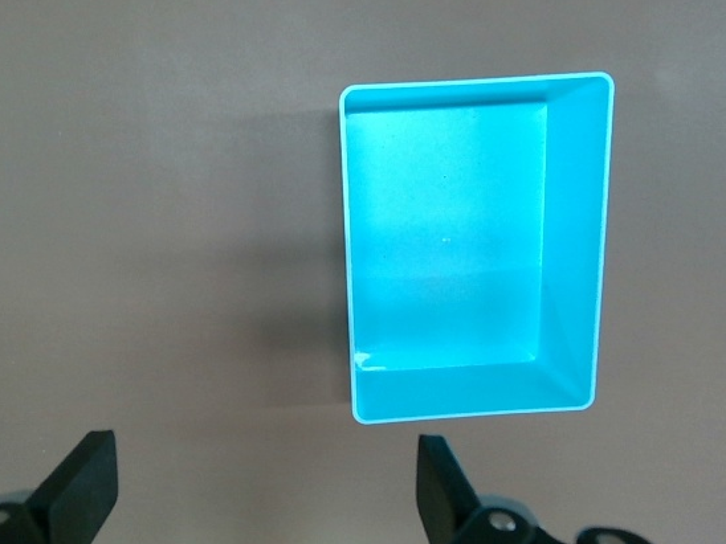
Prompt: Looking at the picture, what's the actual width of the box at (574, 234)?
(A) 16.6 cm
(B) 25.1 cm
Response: (B) 25.1 cm

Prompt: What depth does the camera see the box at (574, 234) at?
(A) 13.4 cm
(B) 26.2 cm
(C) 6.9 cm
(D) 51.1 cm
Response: (D) 51.1 cm

